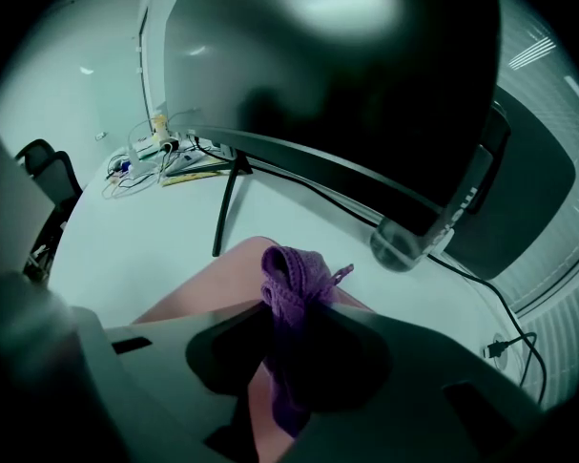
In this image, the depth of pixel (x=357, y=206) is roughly 9.6 in.
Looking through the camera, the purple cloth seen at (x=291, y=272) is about 3.6 in away.
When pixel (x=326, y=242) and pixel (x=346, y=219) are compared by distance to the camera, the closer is pixel (x=326, y=242).
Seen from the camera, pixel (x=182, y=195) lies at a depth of 9.7 in.
